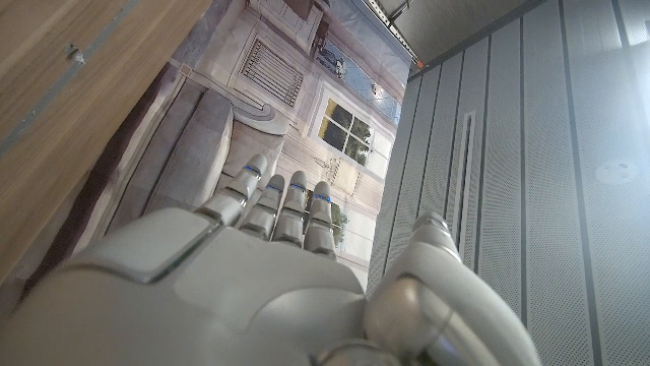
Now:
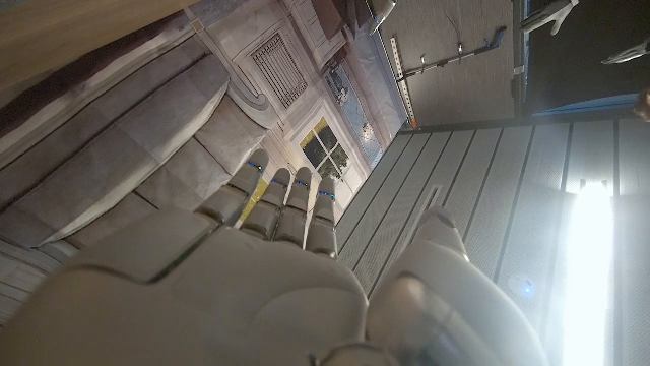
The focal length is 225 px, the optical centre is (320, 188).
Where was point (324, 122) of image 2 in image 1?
[332, 103]
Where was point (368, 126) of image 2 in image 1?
[376, 86]
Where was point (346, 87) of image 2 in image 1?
[340, 58]
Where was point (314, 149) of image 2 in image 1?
[333, 134]
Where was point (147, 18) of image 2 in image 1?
[143, 84]
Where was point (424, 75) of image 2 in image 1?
[411, 8]
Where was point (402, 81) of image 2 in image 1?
[391, 27]
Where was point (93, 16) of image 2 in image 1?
[100, 103]
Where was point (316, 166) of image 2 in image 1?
[341, 148]
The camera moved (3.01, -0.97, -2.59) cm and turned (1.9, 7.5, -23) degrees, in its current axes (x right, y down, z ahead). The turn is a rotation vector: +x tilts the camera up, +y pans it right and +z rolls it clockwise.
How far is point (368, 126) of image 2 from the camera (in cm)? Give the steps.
Match in image 1: (376, 86)
Lens distortion: small, but non-square pixels can throw off triangulation
Depth ≈ 110.0 cm
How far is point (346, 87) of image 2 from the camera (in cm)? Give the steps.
Match in image 1: (340, 58)
Lens distortion: small, but non-square pixels can throw off triangulation
Depth ≈ 98.7 cm
